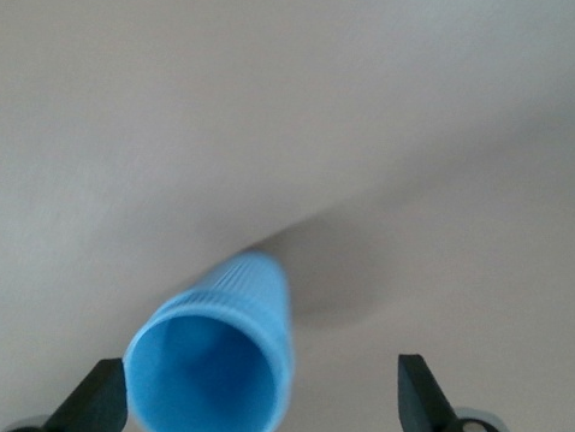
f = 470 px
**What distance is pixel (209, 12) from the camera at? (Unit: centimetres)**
Close to 31.1 cm.

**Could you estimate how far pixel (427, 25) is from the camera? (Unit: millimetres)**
299 mm from the camera.

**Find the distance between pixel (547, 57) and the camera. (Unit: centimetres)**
It's about 29.5 cm away.

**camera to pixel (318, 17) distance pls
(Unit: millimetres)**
It's 305 mm away.

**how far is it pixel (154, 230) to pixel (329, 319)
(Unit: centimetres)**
Close to 14.8 cm.

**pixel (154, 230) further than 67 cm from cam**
No.

